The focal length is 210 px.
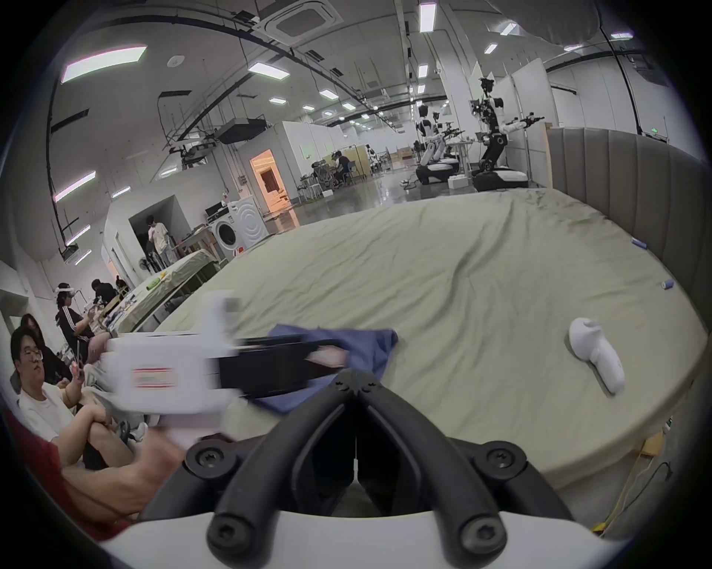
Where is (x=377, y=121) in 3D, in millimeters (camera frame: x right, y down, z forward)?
(780, -5955, 6156)

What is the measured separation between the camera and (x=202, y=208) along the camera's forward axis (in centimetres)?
582.8

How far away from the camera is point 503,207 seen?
669 millimetres

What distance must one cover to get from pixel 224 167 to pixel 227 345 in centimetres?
881.6

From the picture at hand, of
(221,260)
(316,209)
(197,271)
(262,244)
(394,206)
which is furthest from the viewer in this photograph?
(316,209)

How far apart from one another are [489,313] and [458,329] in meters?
0.067

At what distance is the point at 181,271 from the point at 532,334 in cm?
214.6

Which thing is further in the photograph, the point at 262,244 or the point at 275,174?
the point at 275,174

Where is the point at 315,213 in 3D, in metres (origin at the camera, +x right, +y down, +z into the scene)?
(-0.884, -1.548, 4.353)

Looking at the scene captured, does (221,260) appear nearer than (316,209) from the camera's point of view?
Yes

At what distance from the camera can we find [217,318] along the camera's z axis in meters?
0.155

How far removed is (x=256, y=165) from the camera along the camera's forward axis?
6636mm

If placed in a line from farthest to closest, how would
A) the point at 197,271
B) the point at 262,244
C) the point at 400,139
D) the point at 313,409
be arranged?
1. the point at 400,139
2. the point at 197,271
3. the point at 262,244
4. the point at 313,409

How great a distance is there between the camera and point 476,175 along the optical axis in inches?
81.13

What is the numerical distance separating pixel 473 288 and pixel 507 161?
4358 millimetres

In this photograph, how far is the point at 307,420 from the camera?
6.9 cm

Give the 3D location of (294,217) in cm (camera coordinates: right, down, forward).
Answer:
(-151.1, -166.2, 487.2)

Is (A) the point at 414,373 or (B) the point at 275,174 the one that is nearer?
(A) the point at 414,373

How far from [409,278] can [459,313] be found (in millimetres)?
156

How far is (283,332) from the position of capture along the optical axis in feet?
1.375

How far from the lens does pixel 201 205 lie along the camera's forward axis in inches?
227.41

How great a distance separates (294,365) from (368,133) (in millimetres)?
8472

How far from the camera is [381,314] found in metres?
0.392
